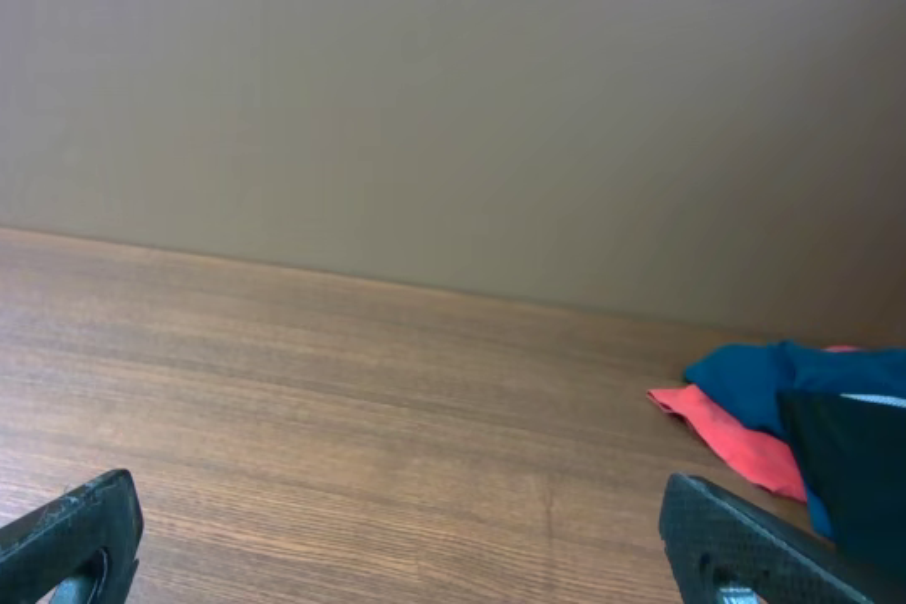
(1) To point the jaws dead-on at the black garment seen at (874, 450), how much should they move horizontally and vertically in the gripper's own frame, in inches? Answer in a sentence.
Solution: In the tool frame, pointing the fingers straight at the black garment seen at (874, 450) calls for a shift of 11.6in to the right and 6.3in down.
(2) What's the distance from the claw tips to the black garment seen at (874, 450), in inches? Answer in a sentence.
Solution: The distance separating the black garment seen at (874, 450) from the fingertips is 15.5in.
